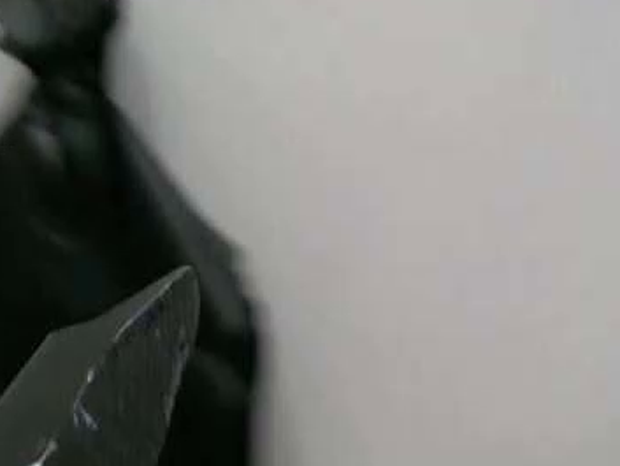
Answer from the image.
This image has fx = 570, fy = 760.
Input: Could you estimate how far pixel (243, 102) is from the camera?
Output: Roughly 41.3 centimetres.
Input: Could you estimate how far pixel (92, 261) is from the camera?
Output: Roughly 40.4 centimetres.
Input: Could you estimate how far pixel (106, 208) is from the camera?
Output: Roughly 39.4 centimetres.
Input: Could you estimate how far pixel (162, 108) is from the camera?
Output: Roughly 41.9 centimetres.
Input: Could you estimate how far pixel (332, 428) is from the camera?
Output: Roughly 41.8 centimetres.
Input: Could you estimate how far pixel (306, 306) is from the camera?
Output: Roughly 41.5 centimetres.
